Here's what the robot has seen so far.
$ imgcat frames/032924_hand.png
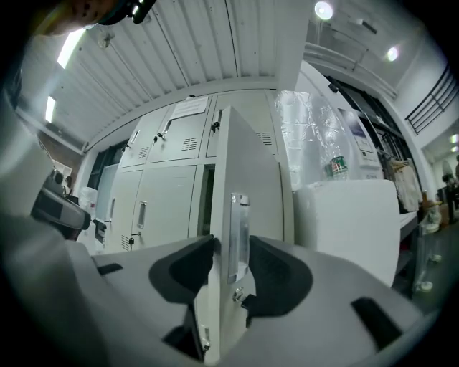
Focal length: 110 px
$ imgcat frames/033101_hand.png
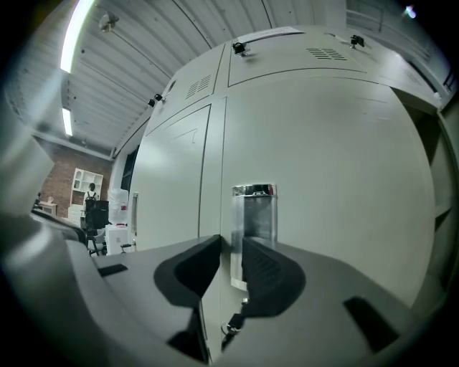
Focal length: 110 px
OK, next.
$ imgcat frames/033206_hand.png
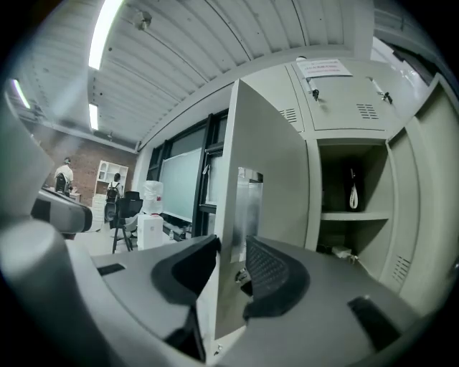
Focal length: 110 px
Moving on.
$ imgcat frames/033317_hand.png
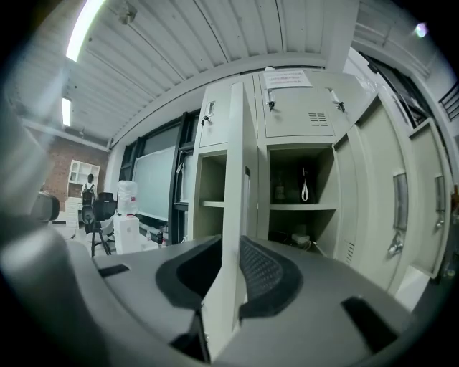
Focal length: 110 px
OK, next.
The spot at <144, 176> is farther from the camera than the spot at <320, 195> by 152.0 cm.
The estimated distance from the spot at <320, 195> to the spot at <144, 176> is 273.5 cm.
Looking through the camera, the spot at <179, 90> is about 130.6 cm away.
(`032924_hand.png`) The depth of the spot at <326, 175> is 36.4 cm.
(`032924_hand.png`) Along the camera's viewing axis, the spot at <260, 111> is 42.4 cm out.
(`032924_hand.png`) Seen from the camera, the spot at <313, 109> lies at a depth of 47.0 cm.
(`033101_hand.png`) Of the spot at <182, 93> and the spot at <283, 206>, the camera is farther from the spot at <182, 93>.
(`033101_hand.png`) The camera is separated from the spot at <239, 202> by 10.5 cm.
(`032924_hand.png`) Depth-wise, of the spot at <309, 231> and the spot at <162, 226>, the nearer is the spot at <309, 231>.
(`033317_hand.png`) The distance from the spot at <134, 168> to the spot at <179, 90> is 212.7 cm.
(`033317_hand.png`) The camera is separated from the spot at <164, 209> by 158.1 cm.
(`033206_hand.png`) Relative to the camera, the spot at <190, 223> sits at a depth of 170.8 cm.
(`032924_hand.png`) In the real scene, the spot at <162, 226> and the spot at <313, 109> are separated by 94.4 cm, point to point.
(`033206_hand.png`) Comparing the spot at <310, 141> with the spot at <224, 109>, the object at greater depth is the spot at <224, 109>.
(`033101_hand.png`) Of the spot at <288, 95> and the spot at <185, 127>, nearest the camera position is the spot at <288, 95>.
